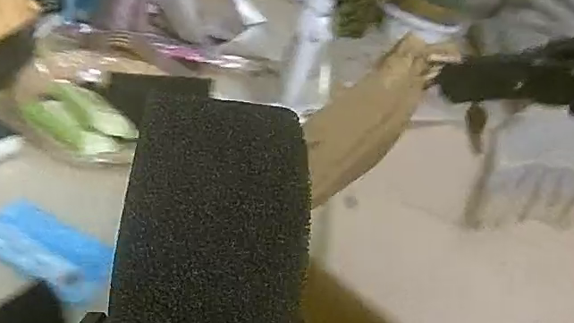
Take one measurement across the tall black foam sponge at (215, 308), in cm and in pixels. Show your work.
Physical size ≈ 3.3 cm
Endpoints: (109, 290), (291, 322)
Size in the image = √((291 - 109)² + (322 - 290)²) = 185 px
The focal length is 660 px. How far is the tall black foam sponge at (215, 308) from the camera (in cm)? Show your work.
Depth = focal length · physical size / size in the image = 660 · 3.3 / 185 = 11.8 cm
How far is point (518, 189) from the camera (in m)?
1.417
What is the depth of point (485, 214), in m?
1.477
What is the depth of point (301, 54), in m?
0.763
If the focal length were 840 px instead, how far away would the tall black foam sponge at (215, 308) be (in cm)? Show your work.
Depth = focal length · physical size / size in the image = 840 · 3.3 / 185 = 15.0 cm
